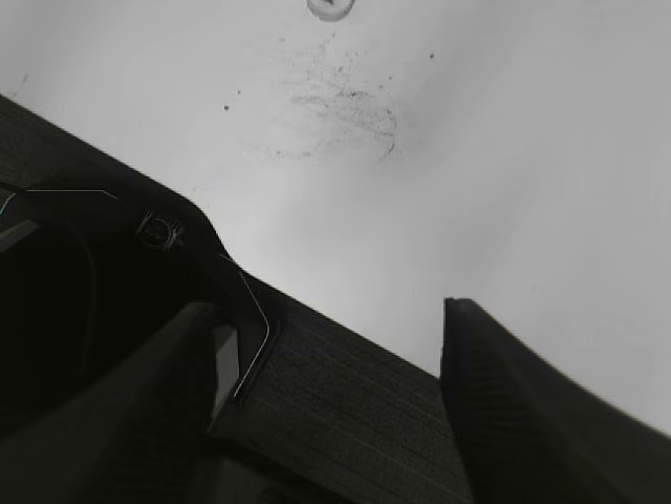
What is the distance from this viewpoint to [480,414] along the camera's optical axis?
0.098 m

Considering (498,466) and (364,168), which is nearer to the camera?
(498,466)

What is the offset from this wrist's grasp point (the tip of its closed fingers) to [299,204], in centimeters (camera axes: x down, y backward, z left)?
(-4.5, -22.0, 2.5)

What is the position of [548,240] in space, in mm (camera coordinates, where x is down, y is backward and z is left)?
(5, -349, -142)

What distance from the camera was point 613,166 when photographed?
0.346 m

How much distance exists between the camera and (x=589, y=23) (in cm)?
33.7

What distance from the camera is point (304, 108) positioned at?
33.6 centimetres

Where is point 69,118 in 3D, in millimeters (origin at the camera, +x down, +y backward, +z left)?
(-73, -331, 171)

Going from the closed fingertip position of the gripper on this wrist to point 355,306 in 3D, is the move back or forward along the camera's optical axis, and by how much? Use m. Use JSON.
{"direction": "forward", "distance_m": 0.228}

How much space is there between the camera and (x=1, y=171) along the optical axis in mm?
986

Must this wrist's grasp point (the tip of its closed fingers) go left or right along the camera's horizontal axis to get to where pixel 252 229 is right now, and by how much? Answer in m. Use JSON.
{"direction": "left", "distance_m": 0.056}

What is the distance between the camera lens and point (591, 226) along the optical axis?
349mm

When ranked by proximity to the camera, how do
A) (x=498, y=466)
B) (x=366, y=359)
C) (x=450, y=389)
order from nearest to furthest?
(x=498, y=466)
(x=450, y=389)
(x=366, y=359)

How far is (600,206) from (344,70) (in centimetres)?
19.3

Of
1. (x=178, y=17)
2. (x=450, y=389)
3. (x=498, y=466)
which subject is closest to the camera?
(x=498, y=466)

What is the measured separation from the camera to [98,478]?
0.203 feet

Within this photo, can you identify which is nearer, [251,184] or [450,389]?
[450,389]

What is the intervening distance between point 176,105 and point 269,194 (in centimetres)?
8.2

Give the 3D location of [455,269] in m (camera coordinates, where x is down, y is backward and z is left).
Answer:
(0.025, -0.349, -0.080)

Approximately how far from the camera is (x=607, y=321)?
355mm

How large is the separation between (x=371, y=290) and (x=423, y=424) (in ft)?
2.860

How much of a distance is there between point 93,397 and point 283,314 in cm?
99.2

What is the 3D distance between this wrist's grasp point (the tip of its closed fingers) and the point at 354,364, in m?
1.007

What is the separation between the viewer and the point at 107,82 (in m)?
0.330

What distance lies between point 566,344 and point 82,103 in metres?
0.358

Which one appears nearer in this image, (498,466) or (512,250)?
(498,466)

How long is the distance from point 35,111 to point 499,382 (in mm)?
342
